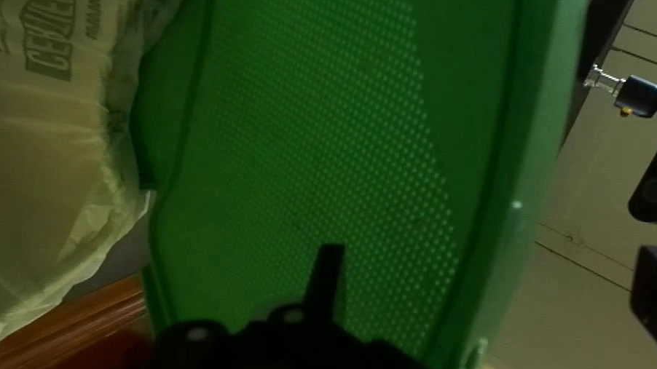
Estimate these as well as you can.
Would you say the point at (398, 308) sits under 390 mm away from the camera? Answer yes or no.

yes

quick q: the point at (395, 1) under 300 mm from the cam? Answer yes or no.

yes

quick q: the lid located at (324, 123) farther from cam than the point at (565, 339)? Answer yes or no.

no

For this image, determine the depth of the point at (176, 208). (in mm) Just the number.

254

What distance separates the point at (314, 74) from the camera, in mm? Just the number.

192

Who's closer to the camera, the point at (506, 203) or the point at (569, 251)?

point at (506, 203)

